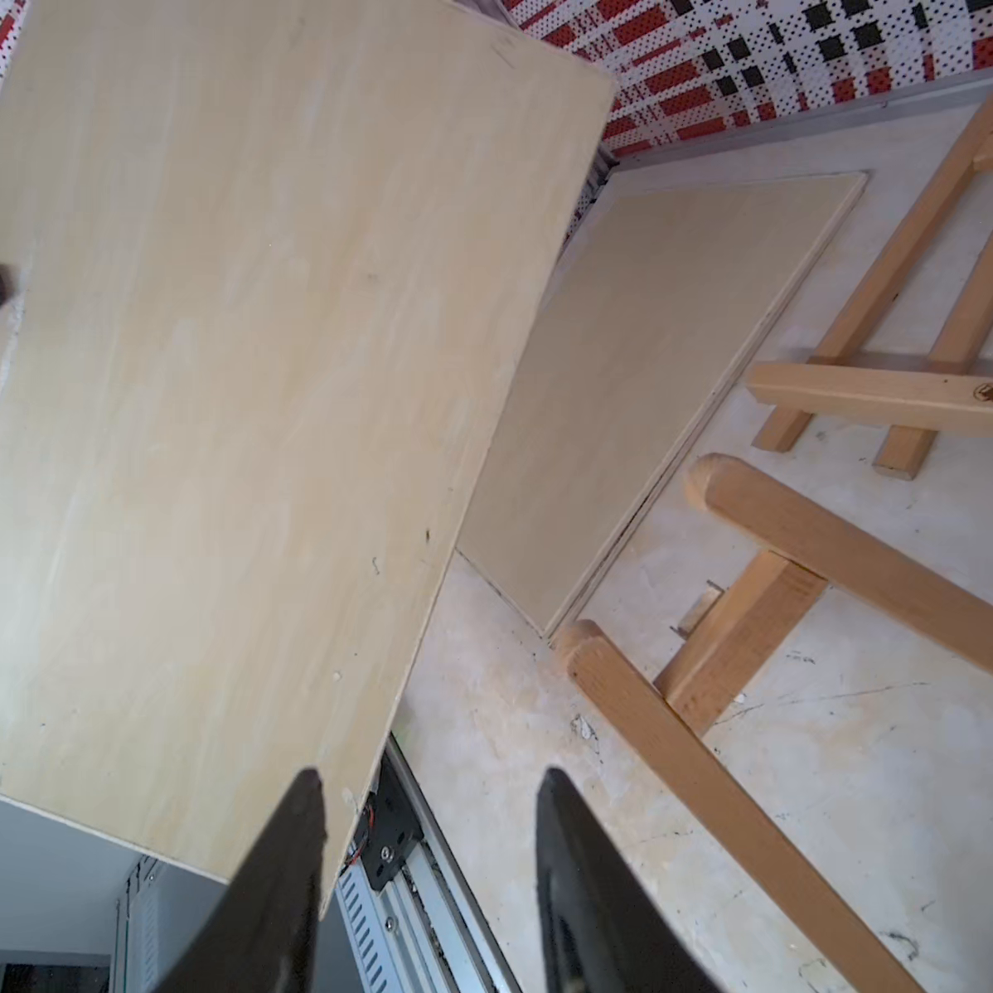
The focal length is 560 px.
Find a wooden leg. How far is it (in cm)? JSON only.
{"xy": [772, 595], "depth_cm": 18.4}
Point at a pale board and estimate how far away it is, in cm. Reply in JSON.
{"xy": [115, 616], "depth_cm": 26.6}
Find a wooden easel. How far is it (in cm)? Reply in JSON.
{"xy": [966, 405], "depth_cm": 30.9}
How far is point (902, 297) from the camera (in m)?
0.405
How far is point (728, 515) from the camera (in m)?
0.178
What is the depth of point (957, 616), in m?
0.185
